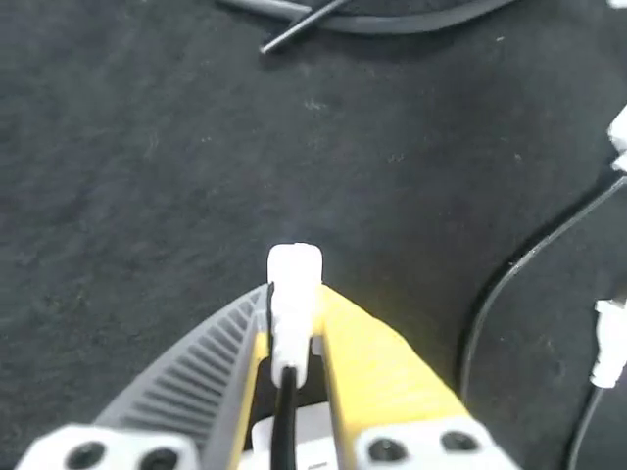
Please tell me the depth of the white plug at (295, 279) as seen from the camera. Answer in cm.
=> about 13 cm
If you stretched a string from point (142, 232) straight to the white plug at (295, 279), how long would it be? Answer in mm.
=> about 46 mm
